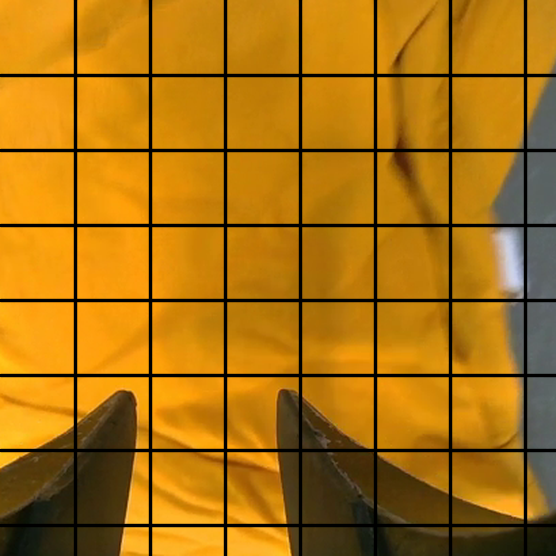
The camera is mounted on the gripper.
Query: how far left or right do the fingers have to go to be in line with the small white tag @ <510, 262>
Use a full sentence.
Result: To be in line with the small white tag @ <510, 262>, the fingertips should slide 8.7 cm right.
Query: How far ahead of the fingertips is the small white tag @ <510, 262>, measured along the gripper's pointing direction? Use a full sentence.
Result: Along where the gripper points, the separation between its tips and the small white tag @ <510, 262> is 3.1 cm.
